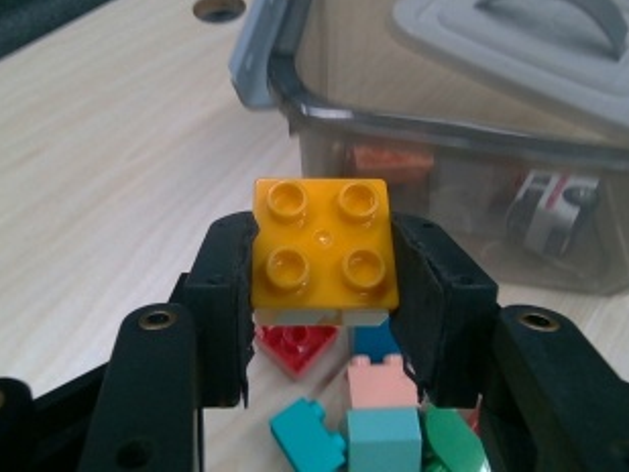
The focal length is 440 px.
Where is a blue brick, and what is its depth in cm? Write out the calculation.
Position in the image: (385, 438)
Edge pixels: (349, 439), (420, 439)
Size in pixels = 420 - 349 = 71 px
Real size: about 3.1 cm
Depth = focal length * real size / size in pixels = 440 * 3.1 / 71 = 19.2 cm
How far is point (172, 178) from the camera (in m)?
0.30
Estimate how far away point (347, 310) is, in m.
0.09
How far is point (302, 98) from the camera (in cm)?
16.0
